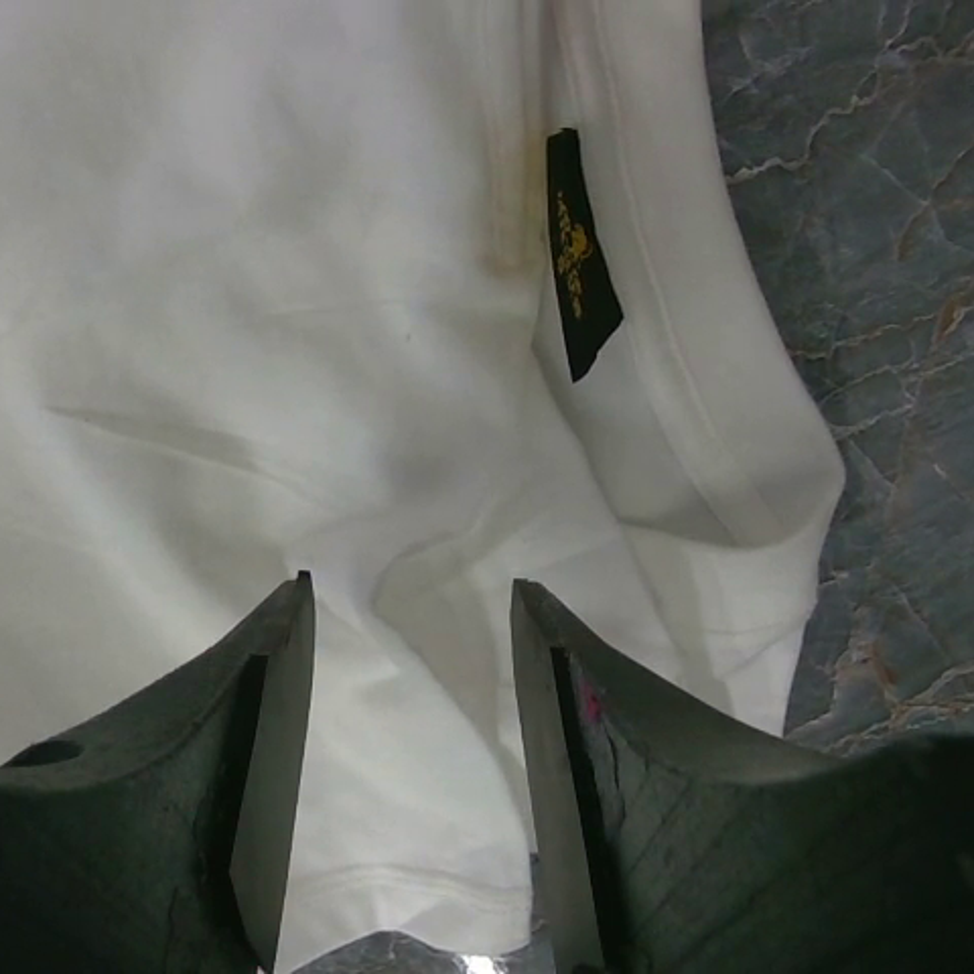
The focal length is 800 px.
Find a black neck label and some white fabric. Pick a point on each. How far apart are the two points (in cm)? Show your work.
Black neck label: at (585, 295), depth ≈ 14.7 cm
White fabric: at (167, 309), depth ≈ 17.2 cm
Offset in the image plane ≈ 8.6 cm
Depth offset = 17.2 - 14.7 = 2.5 cm
Straight-line distance = √(offset in the image plane² + depth offset²) = √(8.6² + 2.5²) = 9.0 cm
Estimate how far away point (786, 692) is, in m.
0.188
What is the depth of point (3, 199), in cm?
16.3
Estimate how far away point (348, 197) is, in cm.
15.9
